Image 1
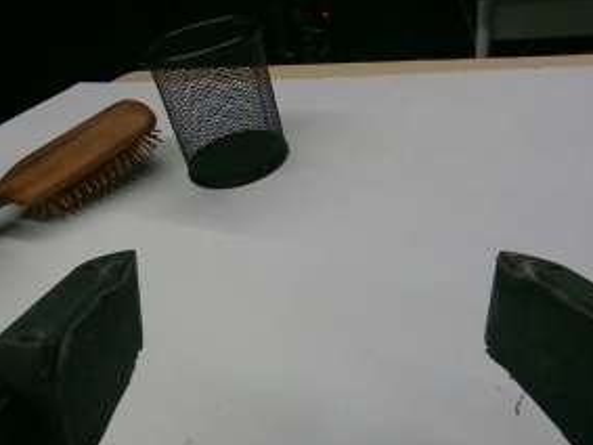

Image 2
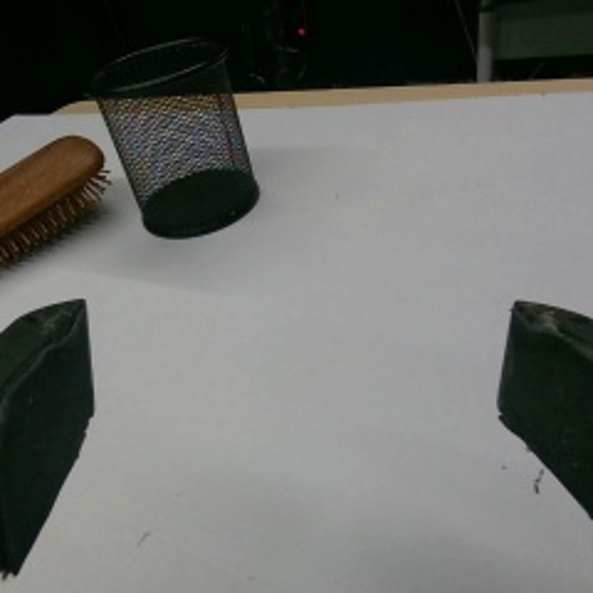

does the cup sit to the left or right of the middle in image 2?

left

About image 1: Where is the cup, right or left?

left

